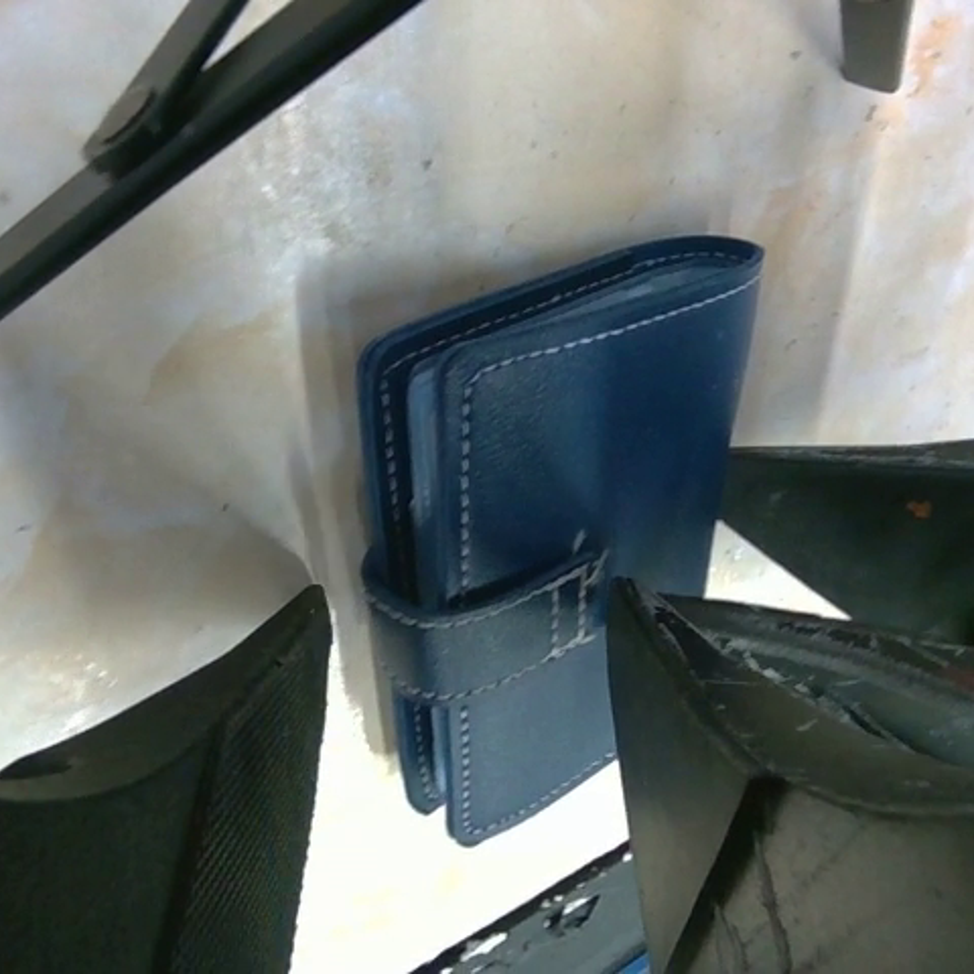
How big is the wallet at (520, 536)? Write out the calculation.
Actual span ≈ 10.7 cm
Edges: (465, 842), (569, 271)
Span in the image = sqrt((569 - 465)^2 + (842 - 271)^2) = 580 px
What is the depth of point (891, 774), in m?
0.070
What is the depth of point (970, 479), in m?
0.163
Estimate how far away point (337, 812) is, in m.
0.181
